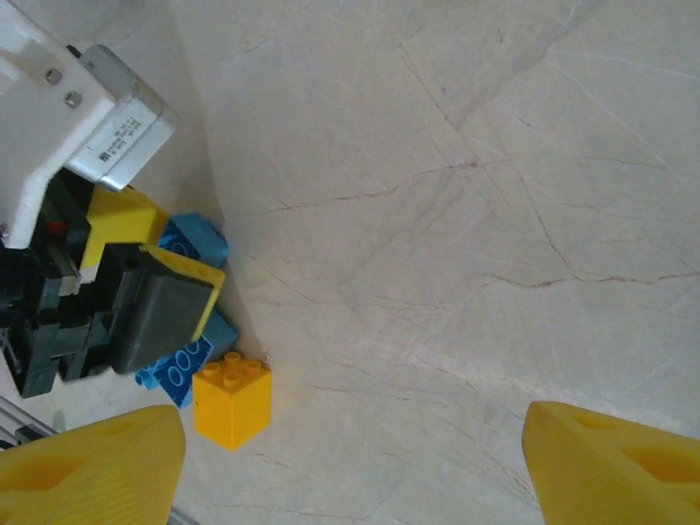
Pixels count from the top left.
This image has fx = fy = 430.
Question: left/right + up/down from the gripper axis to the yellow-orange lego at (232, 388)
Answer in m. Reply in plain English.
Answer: Aligning the claw with the yellow-orange lego at (232, 388) in the end effector's frame takes 0.063 m left and 0.091 m down.

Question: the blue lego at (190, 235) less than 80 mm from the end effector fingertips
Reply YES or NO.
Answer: NO

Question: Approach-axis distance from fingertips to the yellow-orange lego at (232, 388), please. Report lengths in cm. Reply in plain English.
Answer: Measured along the approach axis, the fingertips are short of the yellow-orange lego at (232, 388) by 11.1 cm.

